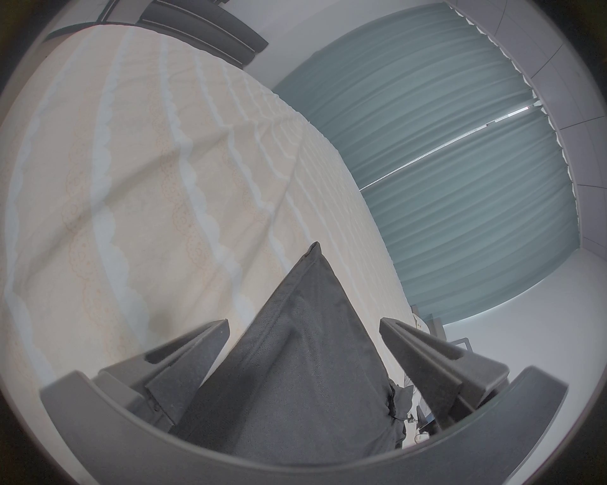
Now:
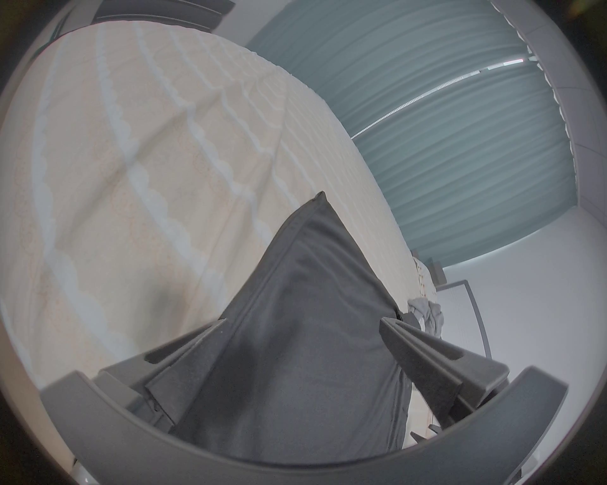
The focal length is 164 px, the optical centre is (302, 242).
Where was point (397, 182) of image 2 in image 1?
[401, 236]
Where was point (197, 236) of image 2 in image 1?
[159, 314]
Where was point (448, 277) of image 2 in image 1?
[448, 335]
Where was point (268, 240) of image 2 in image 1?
[249, 321]
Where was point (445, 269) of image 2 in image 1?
[445, 326]
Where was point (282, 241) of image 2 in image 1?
[266, 323]
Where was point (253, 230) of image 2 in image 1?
[231, 309]
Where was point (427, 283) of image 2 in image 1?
hidden
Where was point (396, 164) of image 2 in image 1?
[402, 218]
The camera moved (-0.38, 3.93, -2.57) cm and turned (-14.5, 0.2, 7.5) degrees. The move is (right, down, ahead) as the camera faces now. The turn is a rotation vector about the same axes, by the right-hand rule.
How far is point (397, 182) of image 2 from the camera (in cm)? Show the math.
Match in image 1: (401, 236)
Lens distortion: too large to triangulate
Depth ≈ 132.8 cm
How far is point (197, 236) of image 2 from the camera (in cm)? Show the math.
Match in image 1: (159, 314)
Lens distortion: too large to triangulate
Depth ≈ 11.0 cm
